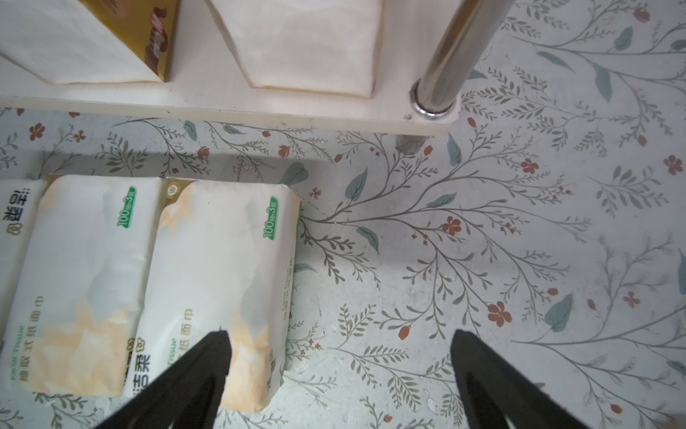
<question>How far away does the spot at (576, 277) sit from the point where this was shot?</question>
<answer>It's 20.4 cm away.</answer>
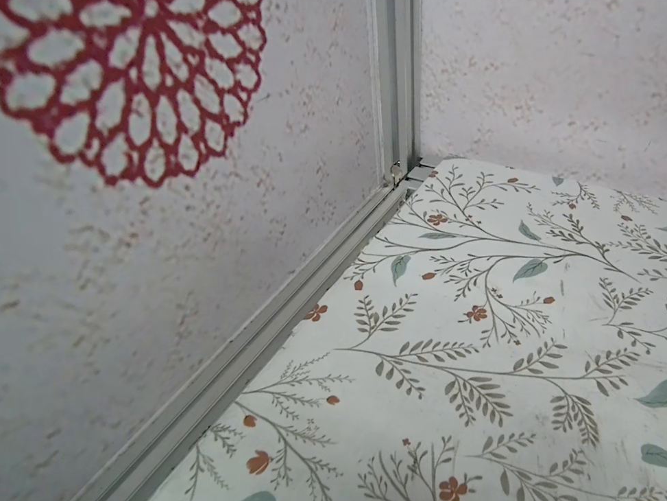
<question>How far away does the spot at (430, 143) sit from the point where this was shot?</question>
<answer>It's 49.0 cm away.</answer>
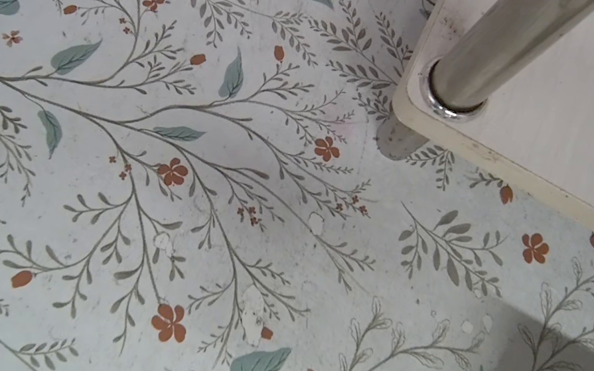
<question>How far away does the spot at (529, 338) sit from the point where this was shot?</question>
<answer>It's 25.7 cm away.</answer>
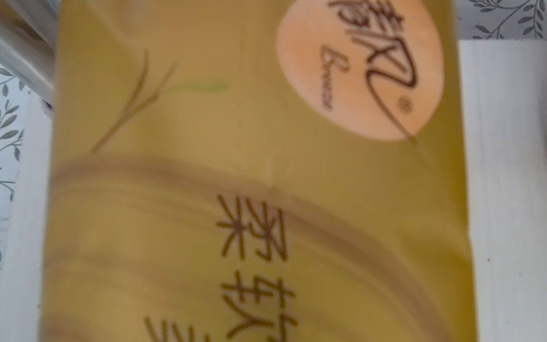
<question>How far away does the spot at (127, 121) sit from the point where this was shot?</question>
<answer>It's 6.3 cm away.</answer>
